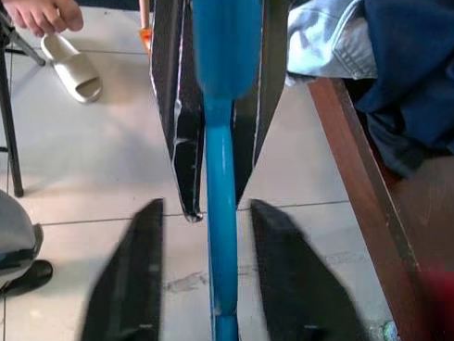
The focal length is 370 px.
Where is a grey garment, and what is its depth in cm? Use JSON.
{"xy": [329, 40], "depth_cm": 33.5}
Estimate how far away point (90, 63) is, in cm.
110.1
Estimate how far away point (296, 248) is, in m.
0.086
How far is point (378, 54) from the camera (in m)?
0.315
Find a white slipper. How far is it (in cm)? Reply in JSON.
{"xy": [76, 70], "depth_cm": 105.9}
